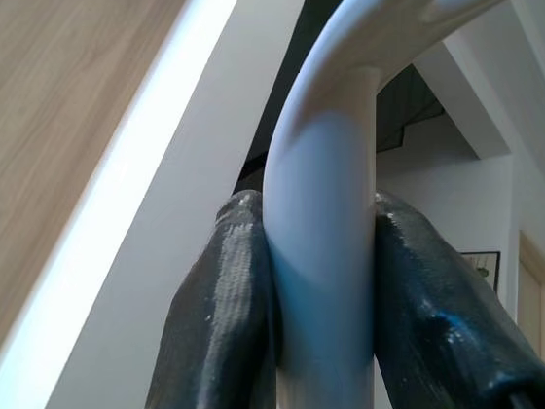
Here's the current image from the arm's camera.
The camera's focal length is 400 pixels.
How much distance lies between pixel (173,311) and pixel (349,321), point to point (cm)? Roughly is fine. 3 centimetres
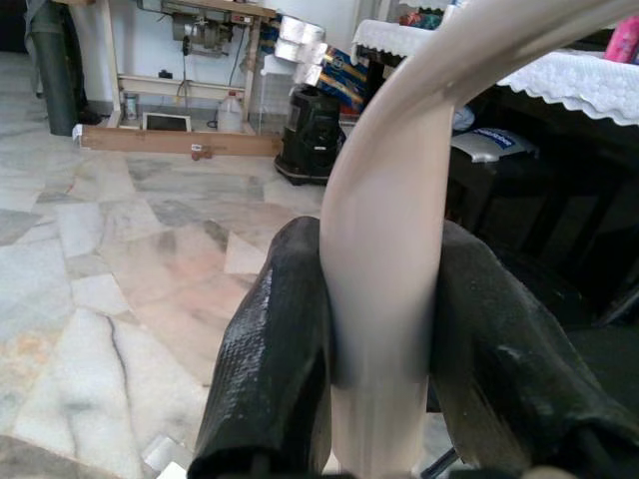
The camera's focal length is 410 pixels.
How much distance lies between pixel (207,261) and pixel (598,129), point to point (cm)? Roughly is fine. 109 centimetres
